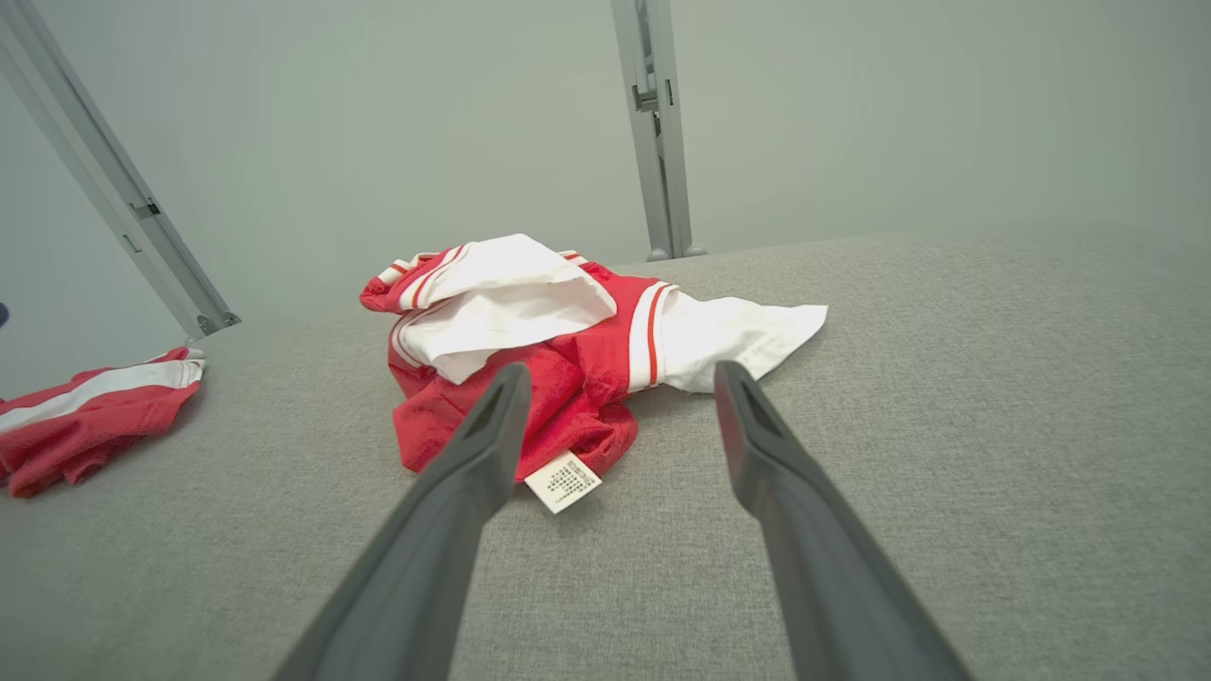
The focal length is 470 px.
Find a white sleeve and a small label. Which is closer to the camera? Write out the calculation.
White sleeve: at (733, 329), depth ≈ 27.2 cm
Small label: at (561, 480), depth ≈ 22.1 cm
Depths: 22.1 < 27.2
Closer to the camera: small label
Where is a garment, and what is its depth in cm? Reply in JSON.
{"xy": [658, 343], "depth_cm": 26.6}
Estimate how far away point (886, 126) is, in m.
0.66
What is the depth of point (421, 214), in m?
0.85
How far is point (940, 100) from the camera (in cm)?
62.9
